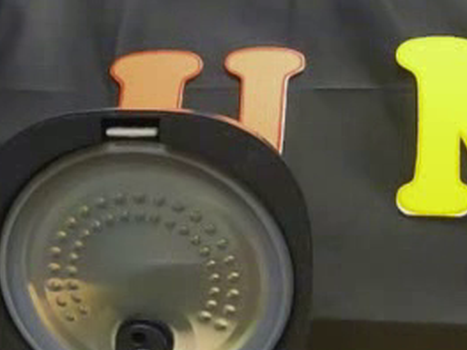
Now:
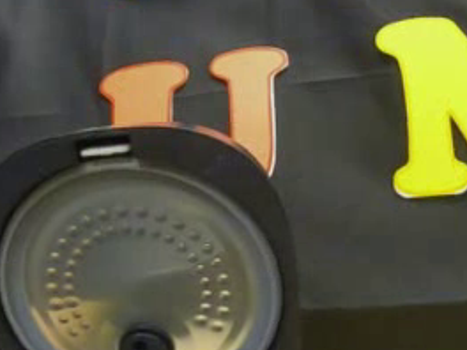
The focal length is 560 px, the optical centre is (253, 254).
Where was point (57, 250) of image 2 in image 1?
[65, 229]
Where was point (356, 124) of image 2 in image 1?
[365, 136]
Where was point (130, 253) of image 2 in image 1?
[139, 240]
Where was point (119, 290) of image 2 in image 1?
[123, 278]
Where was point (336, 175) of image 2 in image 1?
[340, 185]
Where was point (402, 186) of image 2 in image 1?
[404, 202]
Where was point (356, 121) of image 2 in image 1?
[366, 132]
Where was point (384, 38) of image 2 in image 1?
[405, 52]
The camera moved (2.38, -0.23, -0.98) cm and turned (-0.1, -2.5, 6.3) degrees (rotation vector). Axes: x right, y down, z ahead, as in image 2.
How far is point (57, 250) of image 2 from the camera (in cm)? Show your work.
Same point in image 1: (65, 229)
Lens distortion: too large to triangulate
Estimated depth ≈ 35.3 cm
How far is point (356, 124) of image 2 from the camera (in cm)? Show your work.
Same point in image 1: (365, 136)
Lens distortion: too large to triangulate
Estimated depth ≈ 77.9 cm
